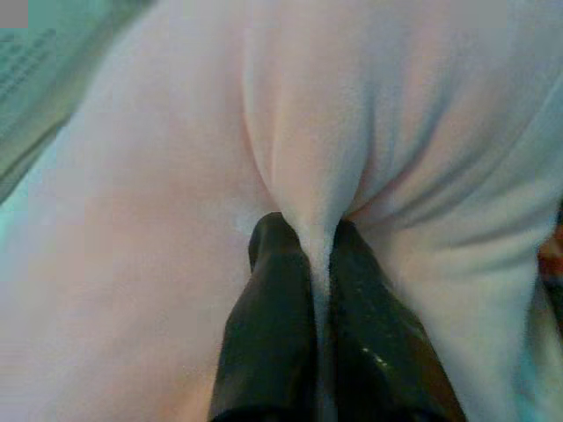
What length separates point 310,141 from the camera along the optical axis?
0.260 ft

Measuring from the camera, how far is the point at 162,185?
10.8 cm

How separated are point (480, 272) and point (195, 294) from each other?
0.081 metres

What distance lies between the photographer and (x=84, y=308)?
100mm

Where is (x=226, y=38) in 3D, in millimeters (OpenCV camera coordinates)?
(-16, -48, 101)

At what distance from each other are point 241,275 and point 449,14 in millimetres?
82

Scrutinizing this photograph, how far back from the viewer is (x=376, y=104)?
80 mm

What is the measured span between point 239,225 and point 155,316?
33 millimetres

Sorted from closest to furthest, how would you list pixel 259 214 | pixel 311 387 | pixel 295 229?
pixel 311 387 → pixel 295 229 → pixel 259 214

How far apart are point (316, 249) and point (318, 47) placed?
4.6cm

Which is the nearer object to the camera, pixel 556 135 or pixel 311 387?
pixel 311 387

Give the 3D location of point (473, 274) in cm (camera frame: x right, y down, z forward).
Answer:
(5.6, 1.9, 10.3)

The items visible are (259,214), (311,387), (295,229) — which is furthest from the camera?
(259,214)

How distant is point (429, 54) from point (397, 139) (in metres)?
0.020

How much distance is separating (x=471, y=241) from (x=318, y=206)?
54mm

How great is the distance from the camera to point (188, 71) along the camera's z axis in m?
0.109

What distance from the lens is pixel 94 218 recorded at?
0.113 metres

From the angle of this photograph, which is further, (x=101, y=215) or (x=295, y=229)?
(x=101, y=215)

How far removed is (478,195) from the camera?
9.7cm

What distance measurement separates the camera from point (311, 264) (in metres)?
0.074

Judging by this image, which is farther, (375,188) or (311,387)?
(375,188)

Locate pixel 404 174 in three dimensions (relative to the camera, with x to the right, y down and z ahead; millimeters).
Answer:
(31, -8, 90)

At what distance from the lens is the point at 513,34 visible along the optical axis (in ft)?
0.274
